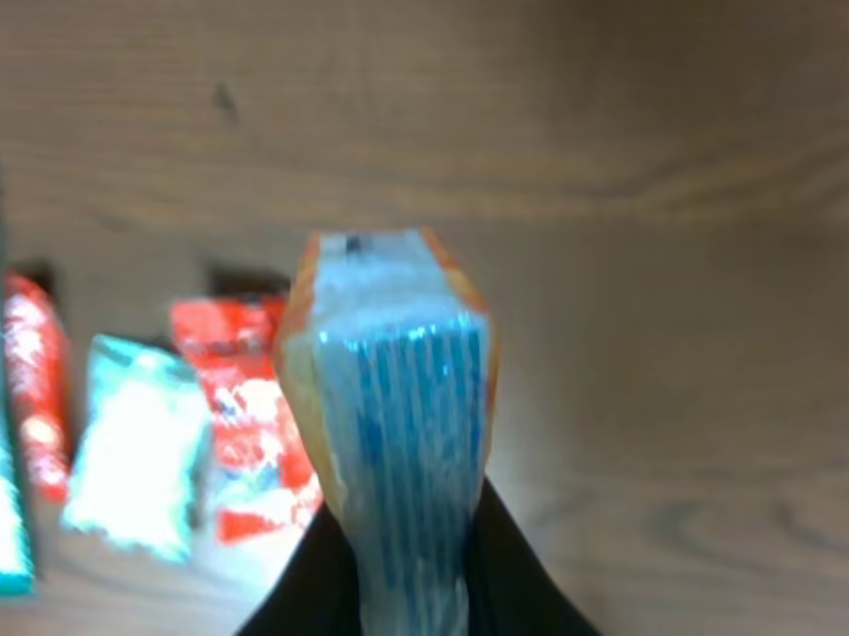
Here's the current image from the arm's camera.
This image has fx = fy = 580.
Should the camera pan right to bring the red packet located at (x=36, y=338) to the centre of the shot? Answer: No
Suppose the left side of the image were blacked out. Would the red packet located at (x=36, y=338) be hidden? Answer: Yes
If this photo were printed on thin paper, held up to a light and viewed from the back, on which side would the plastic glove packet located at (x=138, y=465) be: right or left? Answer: Right
